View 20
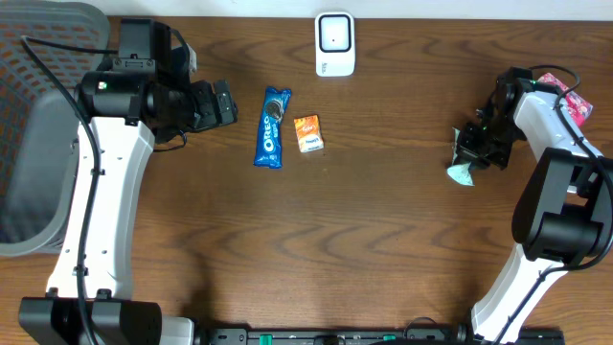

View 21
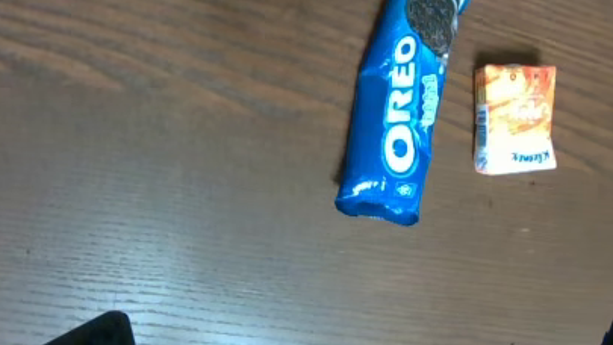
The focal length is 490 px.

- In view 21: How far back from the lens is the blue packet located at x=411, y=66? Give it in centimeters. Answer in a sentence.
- In camera coordinates, the blue packet located at x=411, y=66 has a depth of 30.2 cm.
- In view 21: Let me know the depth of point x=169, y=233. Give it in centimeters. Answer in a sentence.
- In camera coordinates, point x=169, y=233 has a depth of 31.9 cm.
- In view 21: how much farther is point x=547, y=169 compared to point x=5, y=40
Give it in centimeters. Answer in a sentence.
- Point x=547, y=169 sits deeper in the scene than point x=5, y=40, by 6.4 cm.
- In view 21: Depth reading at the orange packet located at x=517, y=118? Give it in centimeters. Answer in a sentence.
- As far as I can tell, the orange packet located at x=517, y=118 is 31.7 cm from the camera.
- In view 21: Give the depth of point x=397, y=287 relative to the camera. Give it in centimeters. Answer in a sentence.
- The estimated depth of point x=397, y=287 from the camera is 34.7 cm.
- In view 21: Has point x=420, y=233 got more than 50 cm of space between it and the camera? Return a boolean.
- false
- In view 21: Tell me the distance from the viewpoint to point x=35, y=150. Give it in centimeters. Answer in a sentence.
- The range from the camera to point x=35, y=150 is 30.2 cm.
